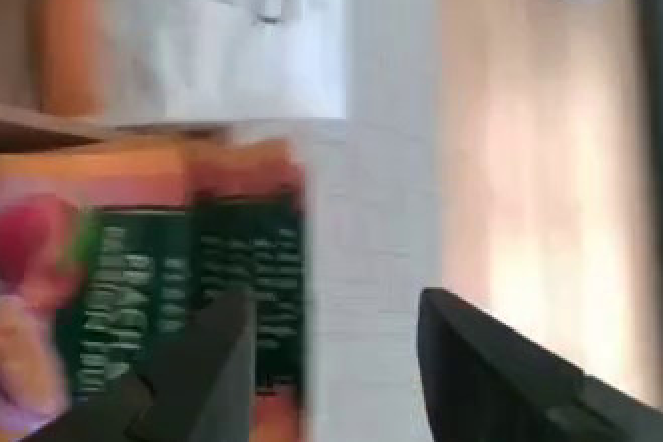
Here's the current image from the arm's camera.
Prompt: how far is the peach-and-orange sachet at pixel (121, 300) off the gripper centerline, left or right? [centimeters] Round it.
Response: 4 centimeters to the left, more or less.

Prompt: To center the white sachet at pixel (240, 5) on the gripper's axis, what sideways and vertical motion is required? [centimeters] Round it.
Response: Shift 2 centimeters to the left and 5 centimeters up.

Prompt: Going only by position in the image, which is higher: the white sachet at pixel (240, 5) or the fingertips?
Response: In the image, the white sachet at pixel (240, 5) appears higher than the fingertips.

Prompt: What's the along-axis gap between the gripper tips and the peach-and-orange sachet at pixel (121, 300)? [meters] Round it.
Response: Around 0.03 meters to go.

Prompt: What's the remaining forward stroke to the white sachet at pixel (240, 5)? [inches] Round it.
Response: Looks like 3 inches.

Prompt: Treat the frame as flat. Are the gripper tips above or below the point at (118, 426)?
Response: The gripper tips appear above the point at (118, 426) in the frame.

